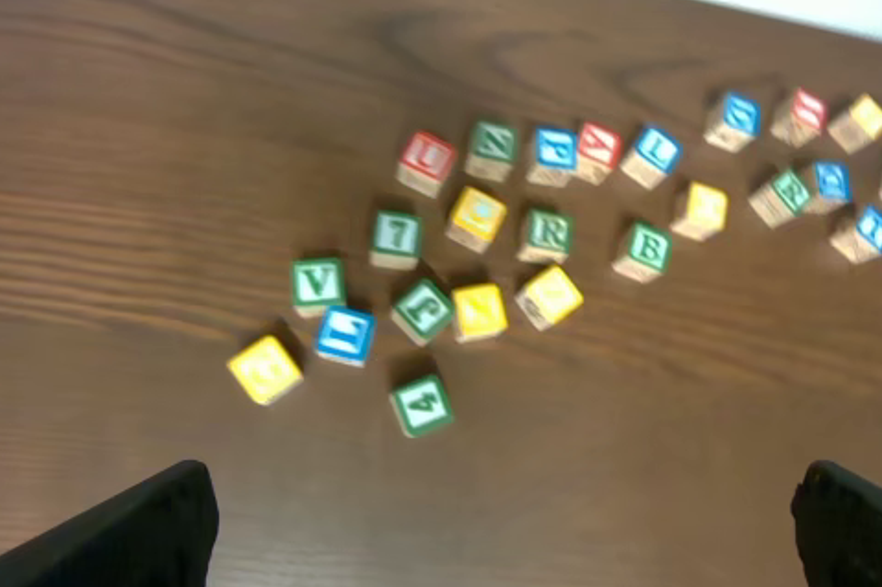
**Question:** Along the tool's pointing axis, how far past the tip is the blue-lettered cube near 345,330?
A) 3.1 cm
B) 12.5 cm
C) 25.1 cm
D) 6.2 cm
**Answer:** C)

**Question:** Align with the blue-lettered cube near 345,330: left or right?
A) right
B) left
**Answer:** B)

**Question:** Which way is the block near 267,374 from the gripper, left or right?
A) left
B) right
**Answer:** A)

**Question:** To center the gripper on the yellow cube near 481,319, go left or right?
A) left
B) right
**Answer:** A)

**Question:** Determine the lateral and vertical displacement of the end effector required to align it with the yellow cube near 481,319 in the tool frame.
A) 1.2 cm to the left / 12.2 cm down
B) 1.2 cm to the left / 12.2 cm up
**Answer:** A)

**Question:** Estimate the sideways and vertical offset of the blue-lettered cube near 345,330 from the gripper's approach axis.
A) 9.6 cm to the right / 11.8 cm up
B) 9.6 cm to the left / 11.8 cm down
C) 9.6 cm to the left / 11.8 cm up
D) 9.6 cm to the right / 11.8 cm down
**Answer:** B)

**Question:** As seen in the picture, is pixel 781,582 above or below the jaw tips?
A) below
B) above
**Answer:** A)

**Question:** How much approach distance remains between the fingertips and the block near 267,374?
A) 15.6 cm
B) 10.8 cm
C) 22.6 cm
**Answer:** C)

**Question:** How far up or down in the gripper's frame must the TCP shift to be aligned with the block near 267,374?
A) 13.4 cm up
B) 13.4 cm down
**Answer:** B)

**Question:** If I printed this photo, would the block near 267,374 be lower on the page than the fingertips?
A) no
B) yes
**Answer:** A)

